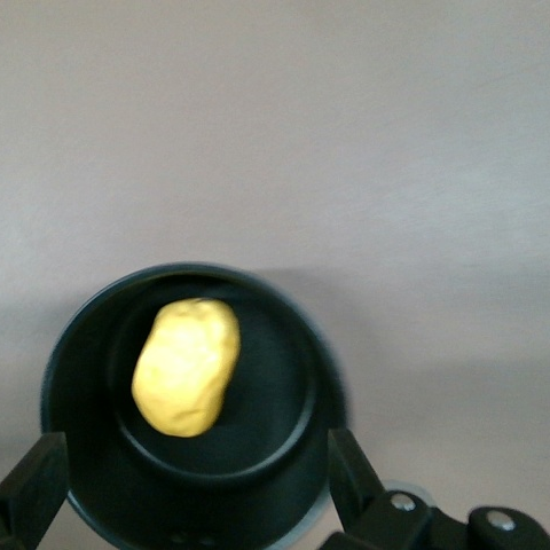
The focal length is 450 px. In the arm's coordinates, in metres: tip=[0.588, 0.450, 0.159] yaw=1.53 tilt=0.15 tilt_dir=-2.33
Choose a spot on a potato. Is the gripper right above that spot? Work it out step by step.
Potato: pixel (186, 368)
Going straight down, the gripper lands at: (229, 368)
Error right in the image ≈ -0.026 m
Error up in the image ≈ 0.001 m
Image right, in the arm's axes = (cos(yaw), sin(yaw)) = (cos(1.53), sin(1.53)) = (0.041, 0.999)
Image up, in the arm's axes = (-sin(yaw), cos(yaw)) = (-0.999, 0.041)
Move = error right × image right + error up × image up = -0.026 × (0.041, 0.999) + 0.001 × (-0.999, 0.041) = (-0.002, -0.026) m
New position = tip + move = (0.588, 0.450) + (-0.002, -0.026) = (0.586, 0.424) m
Length of the move = √((-0.002)² + (-0.026)²) = 0.026 m
Lined up (within 0.02 m)? 0.026 ≥ 0.02, so no
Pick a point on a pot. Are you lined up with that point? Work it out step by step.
Pot: pixel (81, 402)
Going straight down, the gripper lands at: (229, 368)
Error right in the image ≈ -0.097 m
Error up in the image ≈ -0.024 m
Image right, in the arm's axes = (cos(yaw), sin(yaw)) = (cos(1.53), sin(1.53)) = (0.041, 0.999)
Image up, in the arm's axes = (-sin(yaw), cos(yaw)) = (-0.999, 0.041)
Move = error right × image right + error up × image up = -0.097 × (0.041, 0.999) + (-0.024) × (-0.999, 0.041) = (0.020, -0.098) m
New position = tip + move = (0.588, 0.450) + (0.020, -0.098) = (0.608, 0.352) m
Length of the move = √(0.020² + (-0.098)²) = 0.100 m
Lined up (within 0.02 m)? 0.100 ≥ 0.02, so no
